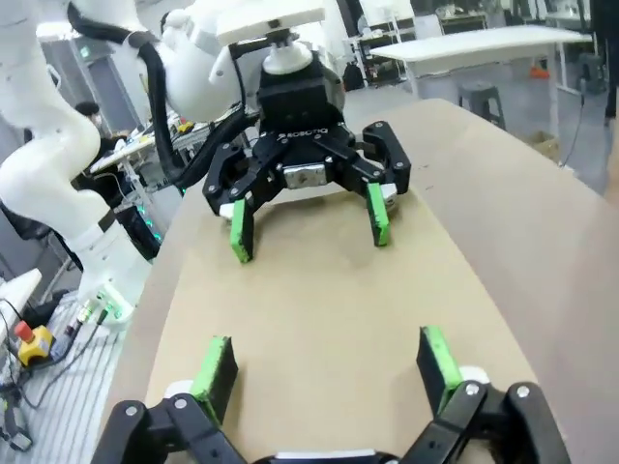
(1) depth of the point at (x=441, y=92)
a: 1.42 m b: 0.34 m c: 0.69 m d: 2.90 m
Solution: d
(2) How far is the point at (x=347, y=258) from where the picture was taken?
a: 1.29 m b: 0.40 m c: 0.72 m d: 0.22 m
Solution: d
(3) Of the point at (x=184, y=353) and the point at (x=537, y=102), which is a longer way from the camera?
a: the point at (x=537, y=102) b: the point at (x=184, y=353)
Solution: a
(4) What's the length of the vector from the point at (x=441, y=92) to the point at (x=87, y=259)?
a: 3.17 m b: 5.68 m c: 0.99 m d: 1.77 m
Solution: a
(5) How far does the camera sit from the point at (x=58, y=56)?
a: 3.32 m b: 2.21 m
Solution: a
(6) I need to know which of the point at (x=55, y=27) and the point at (x=87, y=259) is farther from the camera.
a: the point at (x=87, y=259) b: the point at (x=55, y=27)
Solution: b
